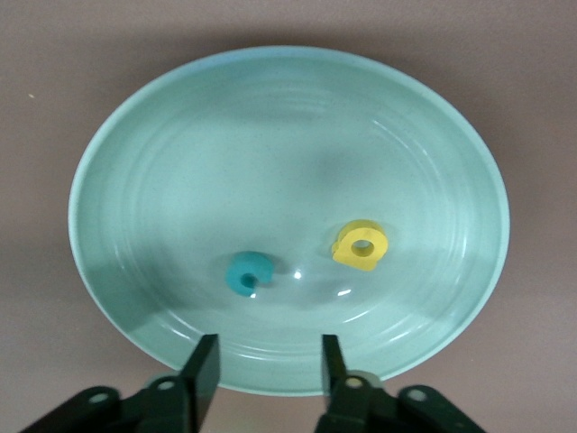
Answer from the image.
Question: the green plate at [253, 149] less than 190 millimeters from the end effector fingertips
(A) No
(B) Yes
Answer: B

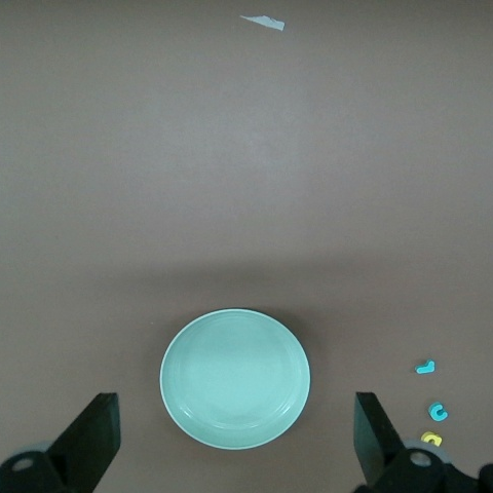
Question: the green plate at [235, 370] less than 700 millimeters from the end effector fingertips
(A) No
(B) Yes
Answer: B

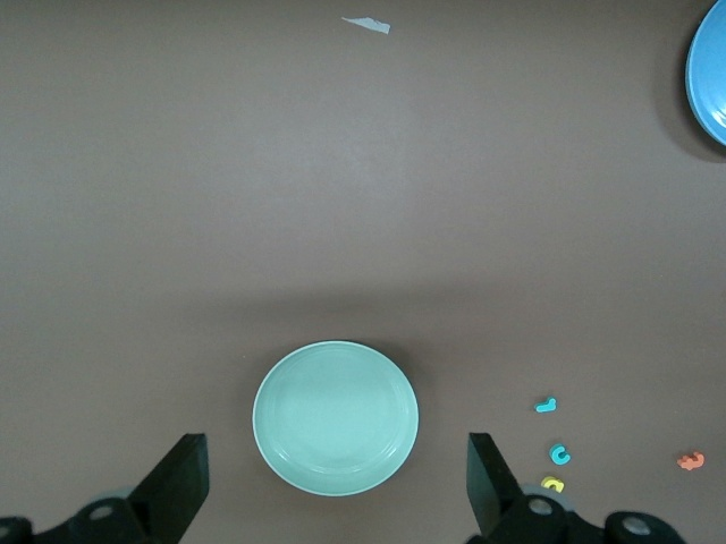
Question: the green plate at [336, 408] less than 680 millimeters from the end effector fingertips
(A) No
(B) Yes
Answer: B

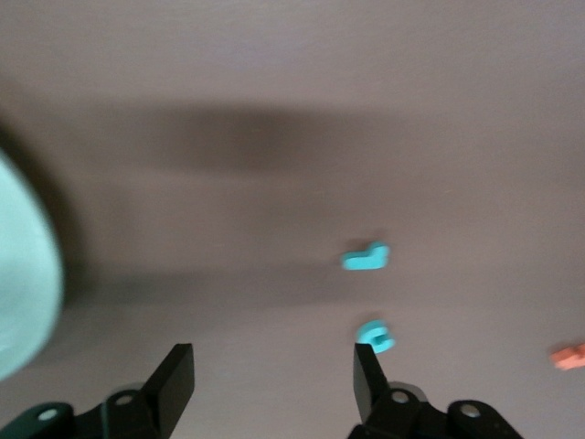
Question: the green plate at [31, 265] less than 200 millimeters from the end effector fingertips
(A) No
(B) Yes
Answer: B

